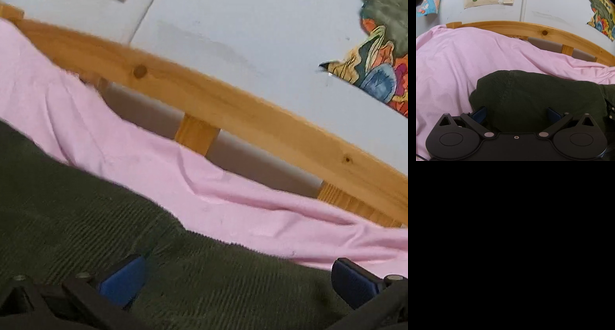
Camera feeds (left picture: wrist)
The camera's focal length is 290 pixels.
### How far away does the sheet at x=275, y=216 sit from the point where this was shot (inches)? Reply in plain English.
About 11.8 inches from the camera.

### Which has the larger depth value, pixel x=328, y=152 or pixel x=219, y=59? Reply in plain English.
I think pixel x=219, y=59.

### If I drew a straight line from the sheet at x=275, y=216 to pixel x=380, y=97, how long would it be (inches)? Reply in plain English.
My estimate is 10.4 inches.

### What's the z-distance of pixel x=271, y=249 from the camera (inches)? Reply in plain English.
Maybe 10.1 inches.

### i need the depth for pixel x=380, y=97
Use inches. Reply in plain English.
About 14.9 inches.

